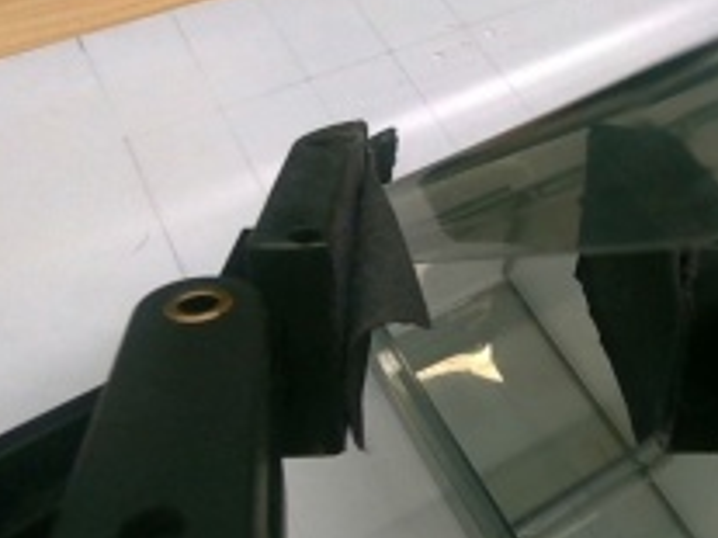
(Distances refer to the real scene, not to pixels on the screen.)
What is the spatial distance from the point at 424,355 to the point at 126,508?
227 mm

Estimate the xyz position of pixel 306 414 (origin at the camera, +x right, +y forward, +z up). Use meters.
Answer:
(-0.006, 0.090, -0.017)

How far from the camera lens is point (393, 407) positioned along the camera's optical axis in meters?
0.263

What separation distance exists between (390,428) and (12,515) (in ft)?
0.629

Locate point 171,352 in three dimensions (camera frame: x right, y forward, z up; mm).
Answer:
(-17, 74, -8)

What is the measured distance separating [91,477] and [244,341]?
0.76 inches

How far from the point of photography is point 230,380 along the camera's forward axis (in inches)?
2.74

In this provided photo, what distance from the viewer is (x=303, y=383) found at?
8.9 centimetres

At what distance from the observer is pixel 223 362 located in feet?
0.236

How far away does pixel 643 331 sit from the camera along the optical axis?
0.314 ft

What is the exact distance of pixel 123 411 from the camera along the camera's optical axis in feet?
0.218

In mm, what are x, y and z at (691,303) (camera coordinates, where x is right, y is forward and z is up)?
(39, 84, -4)

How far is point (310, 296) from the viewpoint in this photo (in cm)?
8.6

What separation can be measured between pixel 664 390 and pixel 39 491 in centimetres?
6.9

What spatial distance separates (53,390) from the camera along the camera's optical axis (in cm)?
24.6

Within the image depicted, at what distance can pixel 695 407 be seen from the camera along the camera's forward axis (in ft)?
0.289
